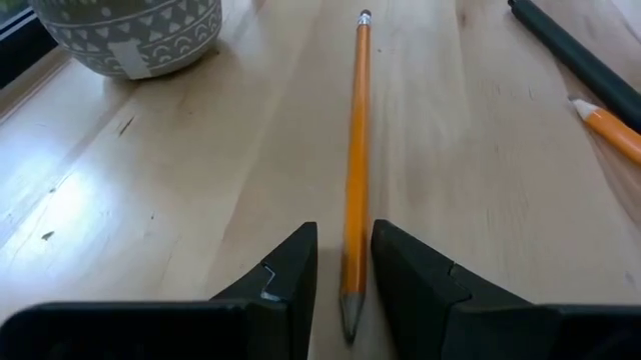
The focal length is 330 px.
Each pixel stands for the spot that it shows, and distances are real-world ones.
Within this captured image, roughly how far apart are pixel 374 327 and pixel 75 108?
166mm

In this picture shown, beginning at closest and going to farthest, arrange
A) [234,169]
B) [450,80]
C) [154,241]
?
[154,241] → [234,169] → [450,80]

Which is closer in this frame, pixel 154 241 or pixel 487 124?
pixel 154 241

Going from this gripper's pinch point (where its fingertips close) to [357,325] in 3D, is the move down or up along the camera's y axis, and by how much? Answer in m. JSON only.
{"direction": "down", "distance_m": 0.019}

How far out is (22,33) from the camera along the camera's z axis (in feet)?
0.609

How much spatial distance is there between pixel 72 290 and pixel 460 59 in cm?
18.0

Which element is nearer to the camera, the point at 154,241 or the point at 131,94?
the point at 154,241

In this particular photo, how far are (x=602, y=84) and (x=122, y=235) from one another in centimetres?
18.5

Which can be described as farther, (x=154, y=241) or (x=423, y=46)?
(x=423, y=46)

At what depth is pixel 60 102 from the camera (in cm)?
15.7

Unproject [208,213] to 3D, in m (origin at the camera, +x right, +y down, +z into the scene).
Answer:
(-0.040, 0.011, 0.113)

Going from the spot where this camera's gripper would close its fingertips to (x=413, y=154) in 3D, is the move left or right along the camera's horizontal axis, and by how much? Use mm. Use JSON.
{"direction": "right", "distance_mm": 24}

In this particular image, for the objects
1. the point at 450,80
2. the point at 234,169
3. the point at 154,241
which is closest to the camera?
the point at 154,241

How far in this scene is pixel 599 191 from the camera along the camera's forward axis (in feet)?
0.327

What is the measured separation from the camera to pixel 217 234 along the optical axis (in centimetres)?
10.7

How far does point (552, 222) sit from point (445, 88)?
0.246 feet

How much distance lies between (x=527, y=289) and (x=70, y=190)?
0.155m

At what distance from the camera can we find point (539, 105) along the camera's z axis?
0.423 ft

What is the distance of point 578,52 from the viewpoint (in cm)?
13.9

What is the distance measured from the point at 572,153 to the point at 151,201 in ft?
0.490

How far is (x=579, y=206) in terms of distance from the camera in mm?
97

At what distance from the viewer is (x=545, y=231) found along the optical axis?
92 mm

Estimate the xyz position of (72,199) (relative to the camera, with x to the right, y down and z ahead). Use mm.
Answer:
(-92, 6, 118)

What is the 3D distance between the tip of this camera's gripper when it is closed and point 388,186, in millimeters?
22

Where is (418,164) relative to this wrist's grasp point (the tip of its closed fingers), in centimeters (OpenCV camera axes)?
(2.4, -2.5, 0.6)

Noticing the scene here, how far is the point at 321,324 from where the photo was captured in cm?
8.7

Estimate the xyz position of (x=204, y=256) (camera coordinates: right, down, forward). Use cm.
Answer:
(-3.7, 2.3, 10.2)
